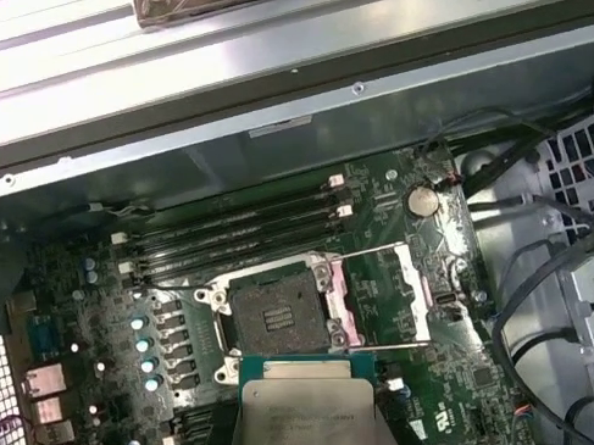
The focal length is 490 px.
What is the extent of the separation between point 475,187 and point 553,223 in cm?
6.0

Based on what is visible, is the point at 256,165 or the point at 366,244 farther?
the point at 366,244

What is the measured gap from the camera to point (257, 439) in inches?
5.99

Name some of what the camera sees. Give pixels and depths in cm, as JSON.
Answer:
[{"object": "cpu cover", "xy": [387, 294], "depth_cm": 32.6}, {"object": "motherboard", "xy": [111, 304], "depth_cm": 32.2}]

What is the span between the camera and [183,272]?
32.5 cm

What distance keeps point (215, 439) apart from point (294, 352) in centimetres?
19.3

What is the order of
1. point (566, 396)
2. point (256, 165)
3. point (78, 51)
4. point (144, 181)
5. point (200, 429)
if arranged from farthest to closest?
point (78, 51)
point (566, 396)
point (200, 429)
point (256, 165)
point (144, 181)

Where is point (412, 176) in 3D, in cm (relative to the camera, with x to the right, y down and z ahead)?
(7.9, -3.1, 33.5)

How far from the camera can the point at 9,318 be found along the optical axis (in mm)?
291

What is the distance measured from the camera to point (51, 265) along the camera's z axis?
32.5 cm

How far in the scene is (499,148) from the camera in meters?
0.35

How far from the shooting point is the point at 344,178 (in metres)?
0.33

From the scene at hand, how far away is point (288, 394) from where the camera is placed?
154 mm

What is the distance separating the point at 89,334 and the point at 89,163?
0.18 metres

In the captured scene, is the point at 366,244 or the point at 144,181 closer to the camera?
the point at 144,181

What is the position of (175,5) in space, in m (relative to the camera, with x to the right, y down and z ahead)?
(-0.091, -0.163, 0.362)

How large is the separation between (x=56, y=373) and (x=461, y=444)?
0.864 ft

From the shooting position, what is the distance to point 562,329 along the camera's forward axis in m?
0.34
